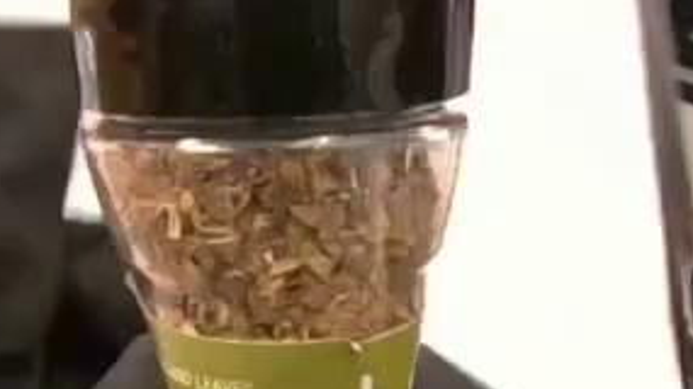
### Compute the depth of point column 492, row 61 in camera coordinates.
48.6 cm

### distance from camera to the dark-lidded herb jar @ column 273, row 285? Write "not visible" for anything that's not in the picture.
7.1 cm

